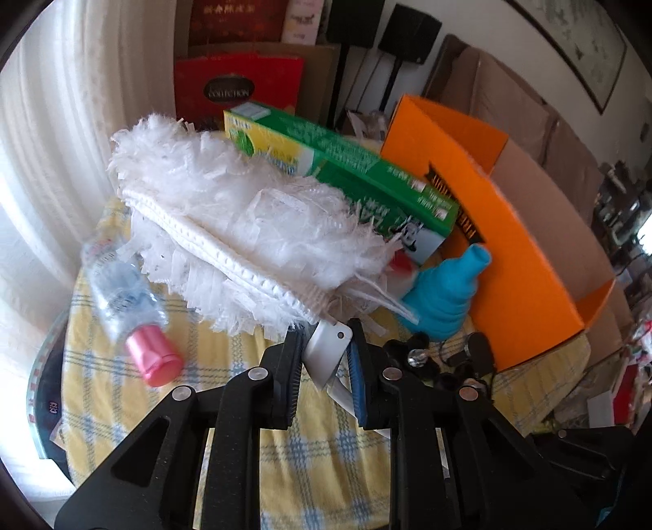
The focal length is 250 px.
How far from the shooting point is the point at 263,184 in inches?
4.31

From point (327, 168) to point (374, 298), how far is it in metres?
0.127

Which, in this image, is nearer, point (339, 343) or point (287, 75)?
point (339, 343)

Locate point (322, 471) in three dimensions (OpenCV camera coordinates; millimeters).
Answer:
(0, 128, 118)

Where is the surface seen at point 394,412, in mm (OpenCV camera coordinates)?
(21, 43, 62)

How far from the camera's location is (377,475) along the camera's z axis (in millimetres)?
121

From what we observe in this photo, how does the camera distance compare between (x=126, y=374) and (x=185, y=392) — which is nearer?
(x=185, y=392)

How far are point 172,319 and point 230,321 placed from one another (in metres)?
0.078

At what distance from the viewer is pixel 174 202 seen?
9.8 centimetres

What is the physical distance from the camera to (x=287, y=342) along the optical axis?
91 millimetres

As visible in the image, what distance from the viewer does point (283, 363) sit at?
0.265 ft

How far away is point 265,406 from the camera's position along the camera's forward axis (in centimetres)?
6.6

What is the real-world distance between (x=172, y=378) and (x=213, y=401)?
0.098 m

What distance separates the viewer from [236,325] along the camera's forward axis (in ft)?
0.369

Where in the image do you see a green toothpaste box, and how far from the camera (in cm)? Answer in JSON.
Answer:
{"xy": [346, 171], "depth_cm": 18.9}

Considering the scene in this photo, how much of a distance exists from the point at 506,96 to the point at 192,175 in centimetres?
123.1

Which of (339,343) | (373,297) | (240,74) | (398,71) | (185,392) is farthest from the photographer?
(398,71)

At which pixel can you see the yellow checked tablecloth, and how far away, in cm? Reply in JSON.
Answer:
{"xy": [183, 340], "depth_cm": 14.9}

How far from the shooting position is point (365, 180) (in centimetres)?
18.6

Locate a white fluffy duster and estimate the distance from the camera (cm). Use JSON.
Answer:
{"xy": [245, 228], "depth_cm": 9.8}
